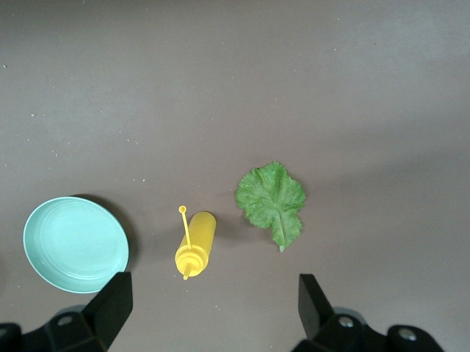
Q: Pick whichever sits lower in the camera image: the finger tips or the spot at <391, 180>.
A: The finger tips.
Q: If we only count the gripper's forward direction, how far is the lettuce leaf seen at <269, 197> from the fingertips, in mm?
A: 349 mm.
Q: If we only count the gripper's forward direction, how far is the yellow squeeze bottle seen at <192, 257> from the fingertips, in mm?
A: 220 mm.
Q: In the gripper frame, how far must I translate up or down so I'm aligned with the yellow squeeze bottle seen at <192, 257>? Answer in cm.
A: Down: 7.6 cm.
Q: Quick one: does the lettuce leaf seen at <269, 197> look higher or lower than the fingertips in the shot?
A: Higher.
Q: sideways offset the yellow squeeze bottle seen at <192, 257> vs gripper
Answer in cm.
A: Left: 4.9 cm.
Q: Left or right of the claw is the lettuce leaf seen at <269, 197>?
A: Right.
